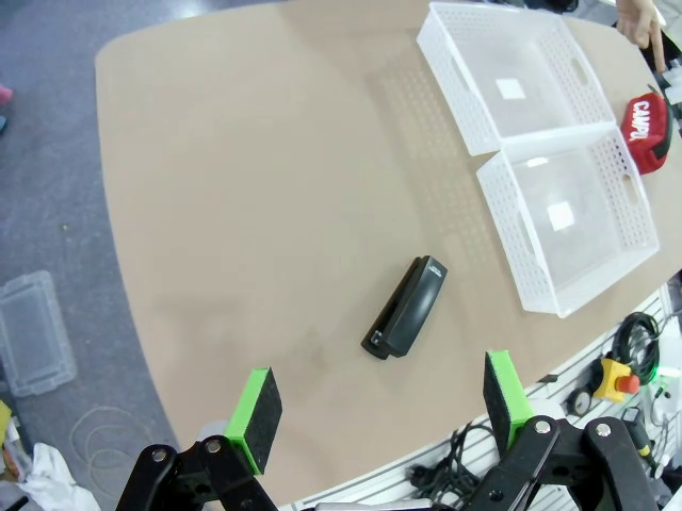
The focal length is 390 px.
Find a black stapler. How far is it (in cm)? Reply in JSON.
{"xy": [396, 327], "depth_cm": 37.0}
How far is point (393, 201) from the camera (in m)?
0.441
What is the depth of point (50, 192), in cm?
110.4
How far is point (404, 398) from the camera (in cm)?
41.1
